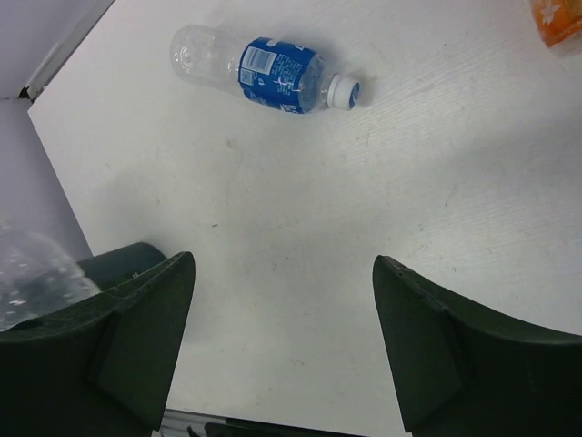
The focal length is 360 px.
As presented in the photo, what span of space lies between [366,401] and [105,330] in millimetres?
474

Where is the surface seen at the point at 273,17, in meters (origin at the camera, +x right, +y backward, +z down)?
(-0.017, -0.387, -0.217)

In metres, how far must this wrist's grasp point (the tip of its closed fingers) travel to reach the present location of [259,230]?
0.339

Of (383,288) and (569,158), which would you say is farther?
(569,158)

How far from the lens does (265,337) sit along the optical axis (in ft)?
1.781

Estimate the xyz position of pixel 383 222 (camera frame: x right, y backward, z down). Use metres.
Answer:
(0.102, -0.387, 0.006)

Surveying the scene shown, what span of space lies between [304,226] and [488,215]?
0.666ft

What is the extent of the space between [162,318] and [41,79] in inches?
30.18

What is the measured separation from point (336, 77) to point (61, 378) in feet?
1.063

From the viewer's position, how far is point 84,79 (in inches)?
23.64

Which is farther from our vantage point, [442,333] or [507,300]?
[507,300]

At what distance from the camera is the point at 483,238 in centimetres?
33.7

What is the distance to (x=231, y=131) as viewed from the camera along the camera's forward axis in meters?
0.463

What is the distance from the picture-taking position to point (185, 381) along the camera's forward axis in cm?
70.8

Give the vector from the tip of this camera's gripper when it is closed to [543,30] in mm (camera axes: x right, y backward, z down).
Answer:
(174, -89, -144)

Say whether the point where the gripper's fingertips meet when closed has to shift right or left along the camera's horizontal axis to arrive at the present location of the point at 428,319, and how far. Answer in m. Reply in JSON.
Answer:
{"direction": "right", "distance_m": 0.038}

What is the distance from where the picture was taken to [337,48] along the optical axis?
359mm

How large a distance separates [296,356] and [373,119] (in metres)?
0.347

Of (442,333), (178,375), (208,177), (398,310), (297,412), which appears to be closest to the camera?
(442,333)

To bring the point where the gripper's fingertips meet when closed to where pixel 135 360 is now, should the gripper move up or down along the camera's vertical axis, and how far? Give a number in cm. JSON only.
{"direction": "down", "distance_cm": 1.8}

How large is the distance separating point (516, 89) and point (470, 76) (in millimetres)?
37

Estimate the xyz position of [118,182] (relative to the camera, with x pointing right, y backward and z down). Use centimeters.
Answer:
(-30.3, -63.3, -6.2)

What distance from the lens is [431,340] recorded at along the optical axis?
0.291 feet

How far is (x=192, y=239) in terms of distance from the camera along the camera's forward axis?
1.865ft

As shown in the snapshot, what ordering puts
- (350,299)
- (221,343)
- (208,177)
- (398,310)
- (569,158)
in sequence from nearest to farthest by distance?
1. (398,310)
2. (569,158)
3. (350,299)
4. (208,177)
5. (221,343)

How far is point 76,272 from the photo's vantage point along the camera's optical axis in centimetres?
51.1

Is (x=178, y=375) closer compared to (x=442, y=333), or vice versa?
(x=442, y=333)
